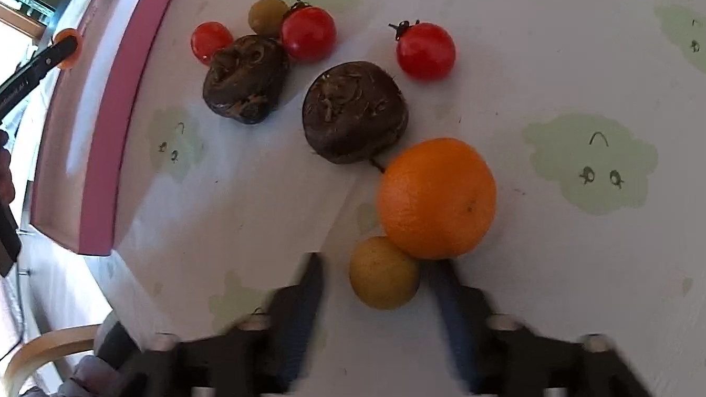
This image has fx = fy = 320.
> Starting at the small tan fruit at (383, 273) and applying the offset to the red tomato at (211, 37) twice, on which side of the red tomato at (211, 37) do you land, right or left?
Left
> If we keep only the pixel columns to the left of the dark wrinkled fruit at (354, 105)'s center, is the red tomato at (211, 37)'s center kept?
Yes
